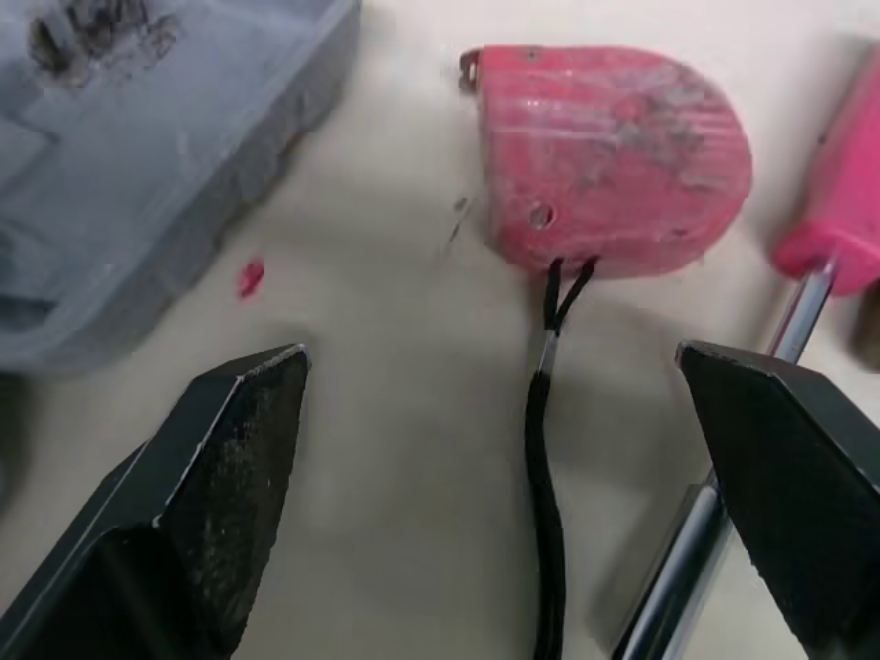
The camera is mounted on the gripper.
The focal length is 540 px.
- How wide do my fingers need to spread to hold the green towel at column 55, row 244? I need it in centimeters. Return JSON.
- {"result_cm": null}
- Find the pink tape measure and give the pixel. Return JSON.
- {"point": [612, 157]}
